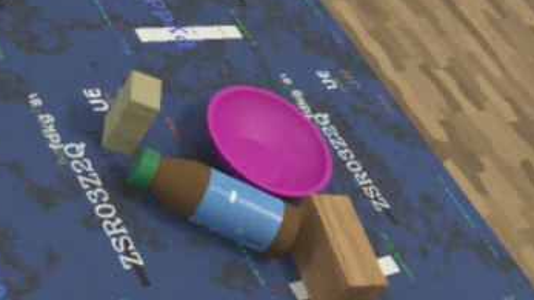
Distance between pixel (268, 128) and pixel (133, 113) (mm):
165
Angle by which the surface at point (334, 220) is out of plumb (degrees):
90
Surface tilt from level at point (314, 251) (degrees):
90
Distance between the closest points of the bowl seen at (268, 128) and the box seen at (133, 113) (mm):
53
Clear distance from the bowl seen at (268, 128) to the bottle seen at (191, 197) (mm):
6
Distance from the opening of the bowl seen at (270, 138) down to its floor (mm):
30
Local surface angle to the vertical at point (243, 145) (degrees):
89
